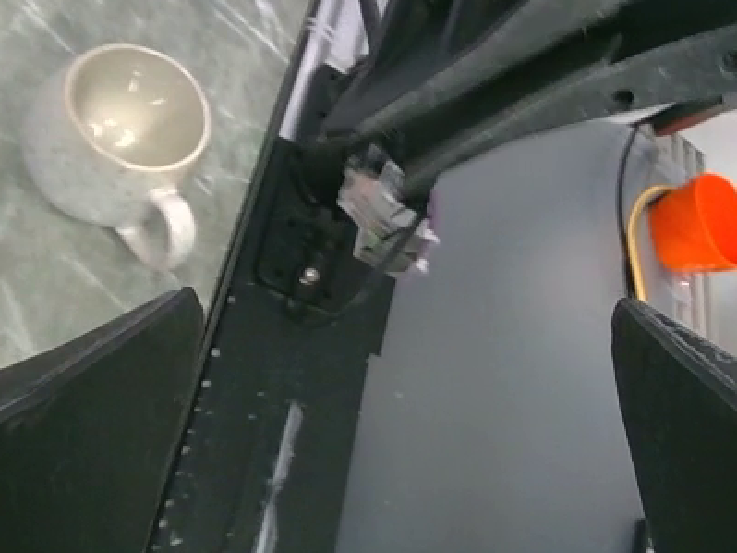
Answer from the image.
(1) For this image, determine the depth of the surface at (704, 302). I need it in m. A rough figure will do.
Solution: Estimated at 0.84 m.
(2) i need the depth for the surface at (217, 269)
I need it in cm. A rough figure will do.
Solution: Looks like 50 cm.
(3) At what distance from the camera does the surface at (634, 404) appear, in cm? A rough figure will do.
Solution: Estimated at 13 cm.
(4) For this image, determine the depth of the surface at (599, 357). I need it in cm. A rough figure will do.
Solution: Maybe 70 cm.
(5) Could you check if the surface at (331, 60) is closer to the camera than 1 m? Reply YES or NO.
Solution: YES
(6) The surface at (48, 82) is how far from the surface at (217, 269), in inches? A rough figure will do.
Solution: roughly 6 in
